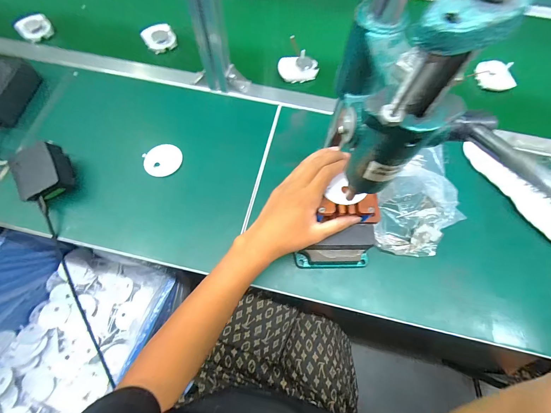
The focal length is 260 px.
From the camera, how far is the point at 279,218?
1.071ft

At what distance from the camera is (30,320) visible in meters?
0.663

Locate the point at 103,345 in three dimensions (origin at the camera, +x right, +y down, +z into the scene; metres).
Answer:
(-0.420, 0.339, 0.641)

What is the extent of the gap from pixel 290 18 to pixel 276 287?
0.884m

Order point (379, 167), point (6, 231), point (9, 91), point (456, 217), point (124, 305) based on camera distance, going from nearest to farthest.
1. point (379, 167)
2. point (456, 217)
3. point (9, 91)
4. point (6, 231)
5. point (124, 305)

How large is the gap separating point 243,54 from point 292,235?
792 mm

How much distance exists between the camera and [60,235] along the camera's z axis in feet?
1.349

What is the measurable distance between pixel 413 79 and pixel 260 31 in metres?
0.901

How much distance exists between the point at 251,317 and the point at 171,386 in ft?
0.616

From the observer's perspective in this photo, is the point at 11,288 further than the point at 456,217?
Yes

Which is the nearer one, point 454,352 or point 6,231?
point 6,231

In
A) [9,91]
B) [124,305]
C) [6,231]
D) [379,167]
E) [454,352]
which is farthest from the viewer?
[454,352]

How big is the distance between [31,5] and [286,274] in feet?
3.316

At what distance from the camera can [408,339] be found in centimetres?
97.1

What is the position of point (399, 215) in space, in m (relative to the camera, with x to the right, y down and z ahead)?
(0.203, 0.015, 0.428)

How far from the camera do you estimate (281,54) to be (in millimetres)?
923

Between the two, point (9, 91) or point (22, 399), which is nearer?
point (9, 91)

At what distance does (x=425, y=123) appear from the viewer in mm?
169

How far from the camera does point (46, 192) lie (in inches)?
15.61

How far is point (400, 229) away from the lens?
418 mm

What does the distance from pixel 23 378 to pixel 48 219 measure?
0.489 metres

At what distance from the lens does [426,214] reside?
16.86 inches

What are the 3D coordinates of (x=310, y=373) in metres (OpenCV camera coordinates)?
(0.063, 0.295, 0.463)
